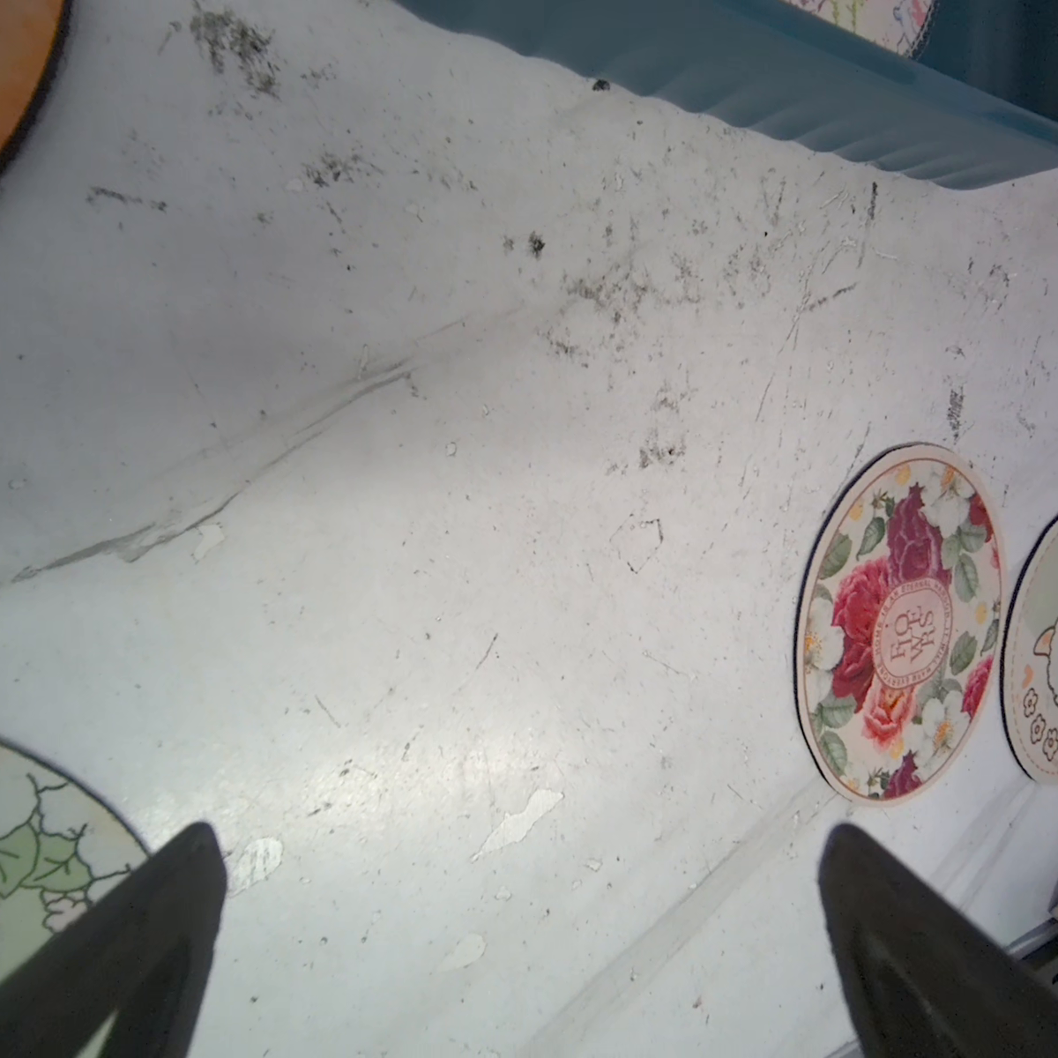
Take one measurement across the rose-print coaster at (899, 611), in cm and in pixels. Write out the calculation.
Actual size ≈ 17.7 cm
Opposite edges: (877, 802), (920, 445)
Apparent size = sqrt((920 - 877)^2 + (802 - 445)^2) = 360 px
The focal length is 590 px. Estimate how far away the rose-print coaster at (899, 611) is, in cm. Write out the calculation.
Depth = focal length * actual size / apparent size = 590 * 17.7 / 360 = 29.0 cm
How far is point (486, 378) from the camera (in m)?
0.20
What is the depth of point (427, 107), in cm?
18.5
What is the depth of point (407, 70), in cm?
18.1
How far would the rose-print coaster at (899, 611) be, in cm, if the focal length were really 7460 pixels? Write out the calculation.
Depth = focal length * actual size / apparent size = 7460 * 17.7 / 360 = 366.8 cm
